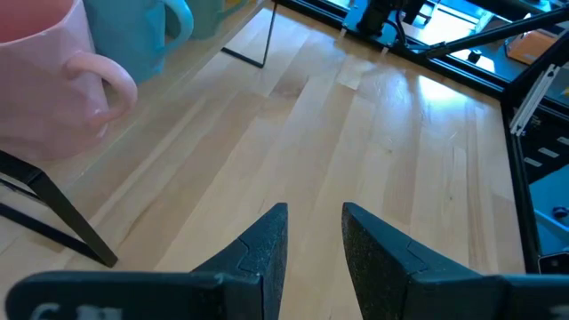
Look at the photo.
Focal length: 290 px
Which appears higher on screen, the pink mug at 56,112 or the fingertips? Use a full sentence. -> In the photo, the pink mug at 56,112 appears higher than the fingertips.
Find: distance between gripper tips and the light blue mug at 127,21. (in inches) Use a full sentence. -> Distance from the claw tips to the light blue mug at 127,21 is estimated at 8.2 in.
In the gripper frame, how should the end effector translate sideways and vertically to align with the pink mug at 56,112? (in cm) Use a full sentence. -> The sideways and vertical offset from the gripper's axis to the pink mug at 56,112 is 15.0 cm left and 2.6 cm up.
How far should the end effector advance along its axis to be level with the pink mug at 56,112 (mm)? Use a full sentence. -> Ignoring sideways offset, the pink mug at 56,112 is ahead of the fingertips along the approach axis by 75 mm.
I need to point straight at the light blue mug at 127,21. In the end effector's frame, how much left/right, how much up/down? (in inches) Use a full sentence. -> Aligning the claw with the light blue mug at 127,21 in the gripper's own frame takes 5.1 in left and 3.2 in up.
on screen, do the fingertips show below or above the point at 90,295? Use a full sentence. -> In the frame, the fingertips are above the point at 90,295.
